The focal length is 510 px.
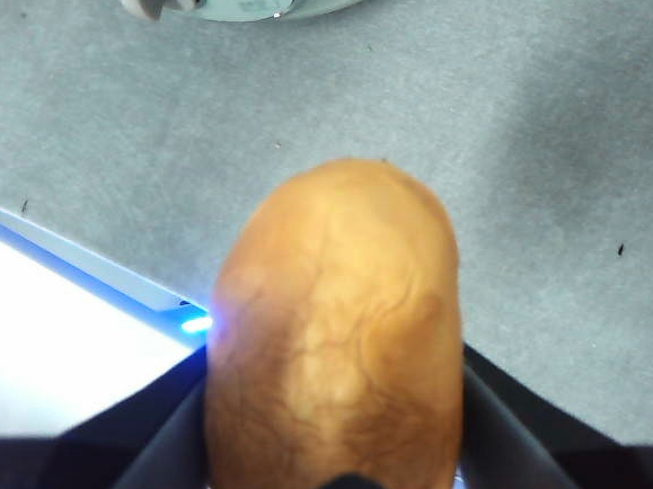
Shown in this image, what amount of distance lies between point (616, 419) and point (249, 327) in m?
0.248

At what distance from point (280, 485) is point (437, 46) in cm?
24.1

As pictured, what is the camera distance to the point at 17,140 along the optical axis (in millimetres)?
333

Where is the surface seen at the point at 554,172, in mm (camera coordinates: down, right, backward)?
(-37, 116, -257)

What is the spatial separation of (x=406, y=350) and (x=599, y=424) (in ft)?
0.753

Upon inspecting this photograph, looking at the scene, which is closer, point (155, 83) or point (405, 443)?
point (405, 443)

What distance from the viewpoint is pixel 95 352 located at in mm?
336

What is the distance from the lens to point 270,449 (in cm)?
8.5

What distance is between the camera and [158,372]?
0.327 m

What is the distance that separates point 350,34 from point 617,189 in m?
0.160

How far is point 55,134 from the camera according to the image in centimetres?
32.5

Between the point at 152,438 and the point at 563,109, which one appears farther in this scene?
the point at 563,109

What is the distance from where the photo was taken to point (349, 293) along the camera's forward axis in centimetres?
8.6

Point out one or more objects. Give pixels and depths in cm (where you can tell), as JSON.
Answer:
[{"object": "blue light", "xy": [196, 325]}, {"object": "potato", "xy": [336, 272], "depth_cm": 8.7}]

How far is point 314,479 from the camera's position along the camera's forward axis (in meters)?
0.082

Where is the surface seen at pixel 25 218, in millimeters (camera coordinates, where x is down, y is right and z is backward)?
(-17, -193, -336)

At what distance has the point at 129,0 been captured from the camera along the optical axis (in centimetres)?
20.8

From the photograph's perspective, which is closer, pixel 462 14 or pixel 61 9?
pixel 462 14
